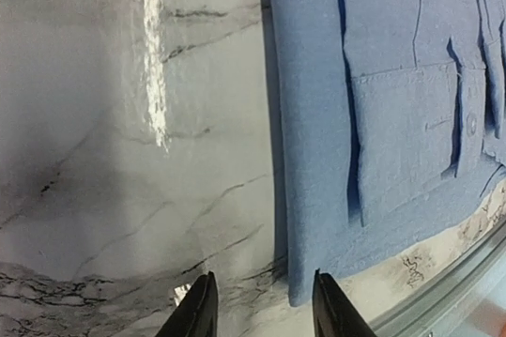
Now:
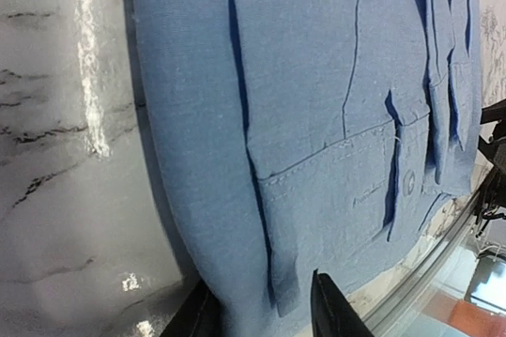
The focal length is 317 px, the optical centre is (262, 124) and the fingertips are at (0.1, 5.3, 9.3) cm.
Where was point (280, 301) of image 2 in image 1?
[364, 206]
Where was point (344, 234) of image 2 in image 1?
[418, 156]
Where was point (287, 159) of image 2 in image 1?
[373, 65]
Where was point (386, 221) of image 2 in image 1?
[453, 158]
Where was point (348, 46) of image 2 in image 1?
out of view
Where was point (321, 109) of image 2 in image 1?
[397, 35]
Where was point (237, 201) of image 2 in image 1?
[333, 90]
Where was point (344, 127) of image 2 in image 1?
[415, 57]
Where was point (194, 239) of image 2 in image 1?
[298, 107]
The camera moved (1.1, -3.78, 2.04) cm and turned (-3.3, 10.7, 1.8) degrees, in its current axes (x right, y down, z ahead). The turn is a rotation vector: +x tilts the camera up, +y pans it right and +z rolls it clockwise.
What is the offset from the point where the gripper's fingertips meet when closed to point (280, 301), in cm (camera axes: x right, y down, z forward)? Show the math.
Same point in image 1: (364, 206)
Lens distortion: too large to triangulate
Depth: about 9.9 cm
Right of the camera: about 0.6 cm
Down from the camera: about 6.1 cm
From the fingertips = (right, down, depth) - fingertips = (0.6, 6.1, 9.9) - (0.1, 5.3, 9.3) = (0.5, 0.8, 0.6) cm
Between the fingers? maybe
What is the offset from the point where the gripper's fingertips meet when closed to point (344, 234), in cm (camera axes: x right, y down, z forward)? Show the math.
Same point in image 1: (418, 156)
Lens distortion: large, but it mostly cancels out here
Without the rotation = (418, 156) rotated by (3.3, -10.7, -1.8) degrees = (350, 132)
Shift in y = 132 - 234 = -102 px
Pixels from centre = 132 - 124 = 8 px
Depth = (focal length * move down - pixels from centre * move ahead) / shift = (317 * (-3.78) - 8 * 2.04) / (-102) = (-1198.26 - 16.32) / (-102) = -1214.58 / (-102) = 11.9 cm
Right of the camera: about 3.3 cm
Down from the camera: about 4.4 cm
From the fingertips = (right, down, depth) - fingertips = (3.3, 4.4, 11.9) - (0.1, 5.3, 9.3) = (3.2, -0.9, 2.6) cm
Between the fingers? no
